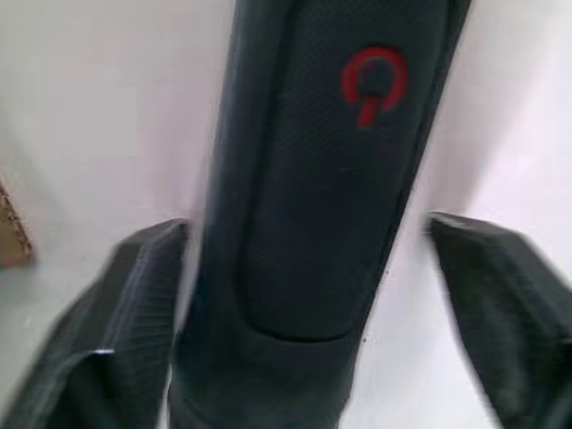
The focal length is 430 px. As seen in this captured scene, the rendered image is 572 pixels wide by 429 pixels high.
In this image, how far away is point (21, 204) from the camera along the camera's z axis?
0.100 metres

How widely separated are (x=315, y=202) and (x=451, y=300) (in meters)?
0.040

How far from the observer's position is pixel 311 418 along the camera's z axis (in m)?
0.096

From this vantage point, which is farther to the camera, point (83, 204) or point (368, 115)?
point (83, 204)

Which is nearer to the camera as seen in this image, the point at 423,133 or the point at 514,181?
the point at 423,133

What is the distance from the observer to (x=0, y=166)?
0.096 m

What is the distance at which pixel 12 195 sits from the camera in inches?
3.89

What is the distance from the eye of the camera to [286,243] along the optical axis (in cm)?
7.8

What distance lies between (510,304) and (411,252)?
39mm

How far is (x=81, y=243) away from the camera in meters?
0.105

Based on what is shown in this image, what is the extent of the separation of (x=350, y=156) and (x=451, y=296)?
0.042 meters

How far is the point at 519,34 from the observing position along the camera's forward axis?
8.9cm

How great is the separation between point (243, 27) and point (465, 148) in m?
0.060

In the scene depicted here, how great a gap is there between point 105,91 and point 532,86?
9.4cm

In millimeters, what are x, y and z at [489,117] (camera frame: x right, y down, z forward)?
(47, -22, 98)

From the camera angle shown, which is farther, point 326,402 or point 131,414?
point 326,402

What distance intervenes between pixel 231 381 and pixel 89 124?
0.210 feet

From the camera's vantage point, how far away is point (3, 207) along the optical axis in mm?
99

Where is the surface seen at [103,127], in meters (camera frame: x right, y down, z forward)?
(-0.041, -0.020, 0.094)

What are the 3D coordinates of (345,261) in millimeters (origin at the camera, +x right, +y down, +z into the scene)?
(11, 9, 81)

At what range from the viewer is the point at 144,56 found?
0.087 meters
